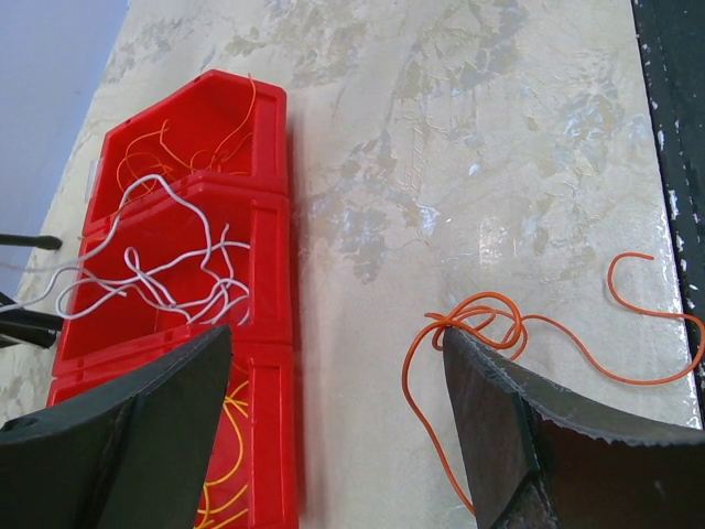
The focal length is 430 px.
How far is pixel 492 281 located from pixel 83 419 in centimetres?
23.7

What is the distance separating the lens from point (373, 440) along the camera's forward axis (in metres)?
0.268

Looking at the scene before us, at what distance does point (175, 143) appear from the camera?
0.423 m

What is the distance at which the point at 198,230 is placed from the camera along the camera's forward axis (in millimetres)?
349

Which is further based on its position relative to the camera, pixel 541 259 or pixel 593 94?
pixel 593 94

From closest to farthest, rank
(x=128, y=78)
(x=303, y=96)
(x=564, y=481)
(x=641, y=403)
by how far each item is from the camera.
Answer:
1. (x=564, y=481)
2. (x=641, y=403)
3. (x=303, y=96)
4. (x=128, y=78)

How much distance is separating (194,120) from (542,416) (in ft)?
1.337

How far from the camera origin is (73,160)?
61.7cm

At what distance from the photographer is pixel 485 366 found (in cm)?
10.6

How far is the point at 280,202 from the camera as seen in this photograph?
0.335 meters

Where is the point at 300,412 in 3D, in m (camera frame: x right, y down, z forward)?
(-0.042, 0.101, 0.300)

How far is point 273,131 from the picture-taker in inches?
14.36

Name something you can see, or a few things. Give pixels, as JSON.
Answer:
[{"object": "loose orange cable", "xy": [485, 325]}]

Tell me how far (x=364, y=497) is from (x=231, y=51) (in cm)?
50.4

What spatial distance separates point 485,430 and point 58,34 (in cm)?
85.1

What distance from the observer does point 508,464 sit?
0.088m

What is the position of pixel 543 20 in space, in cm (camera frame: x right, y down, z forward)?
(14.0, -18.8, 32.2)

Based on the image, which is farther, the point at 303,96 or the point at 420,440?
the point at 303,96
